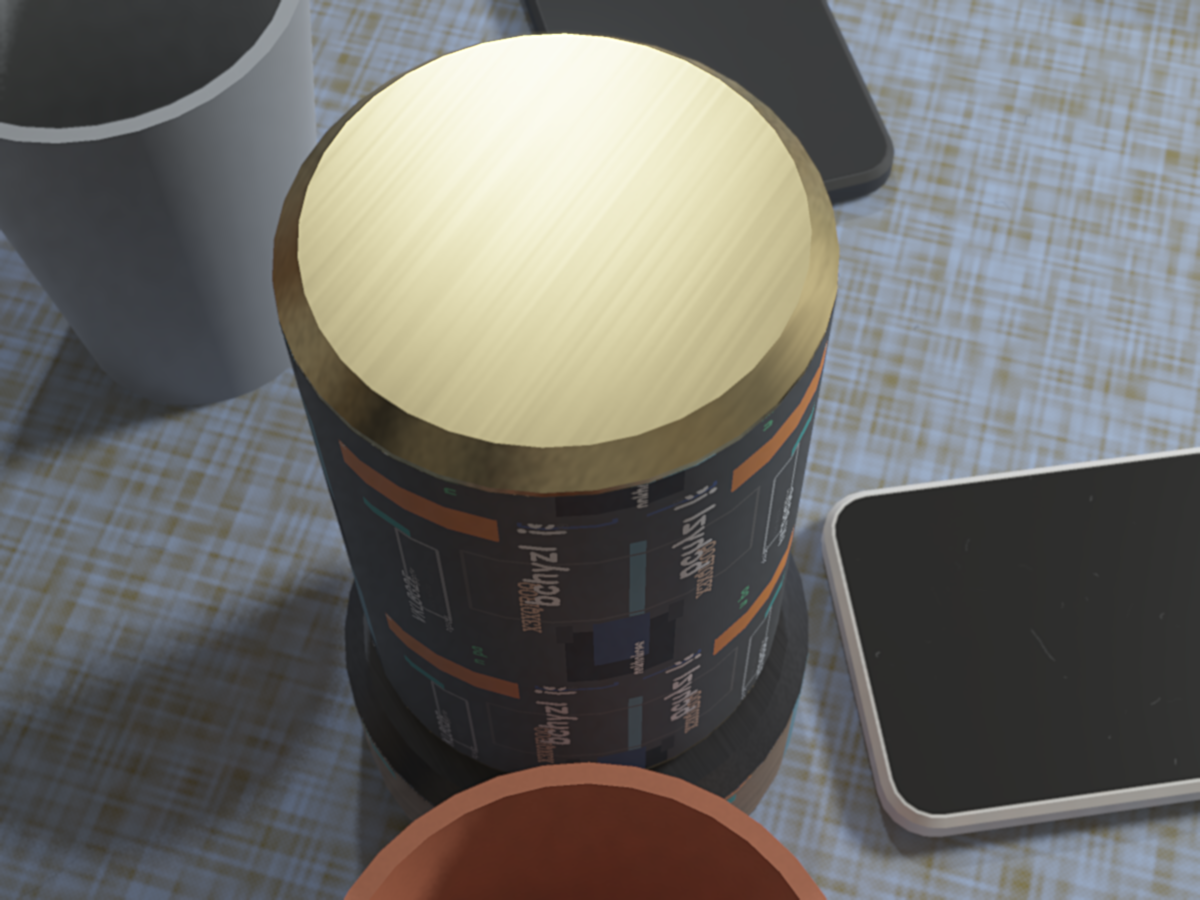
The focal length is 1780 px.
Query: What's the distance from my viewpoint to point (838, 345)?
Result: about 39.3 centimetres
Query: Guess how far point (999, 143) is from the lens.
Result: about 42.1 centimetres
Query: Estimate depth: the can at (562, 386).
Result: about 21.7 centimetres
